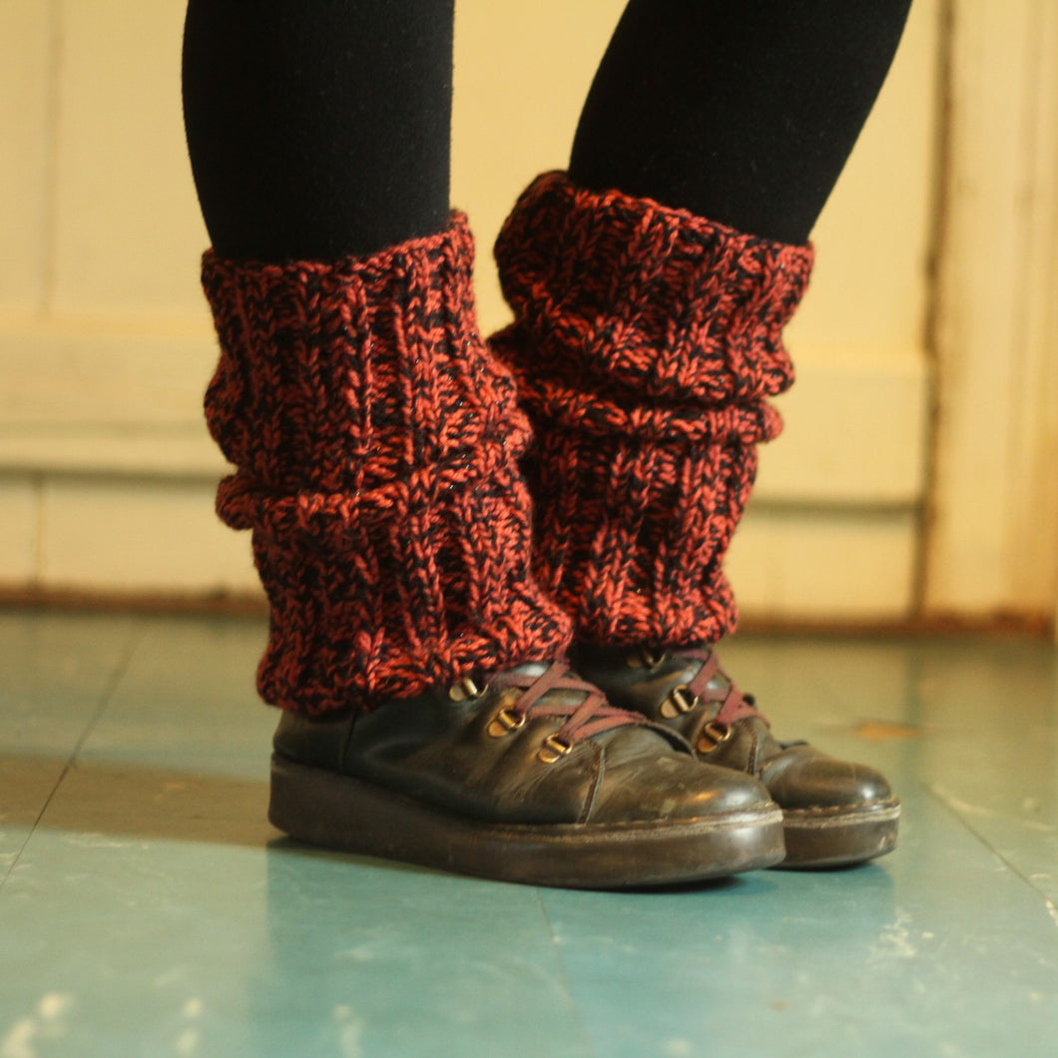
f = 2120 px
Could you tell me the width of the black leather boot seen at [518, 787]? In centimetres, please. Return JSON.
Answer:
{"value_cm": 10.8}
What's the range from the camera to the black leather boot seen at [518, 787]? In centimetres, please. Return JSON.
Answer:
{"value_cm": 104.2}
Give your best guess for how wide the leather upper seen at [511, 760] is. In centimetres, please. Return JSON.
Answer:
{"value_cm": 7.8}
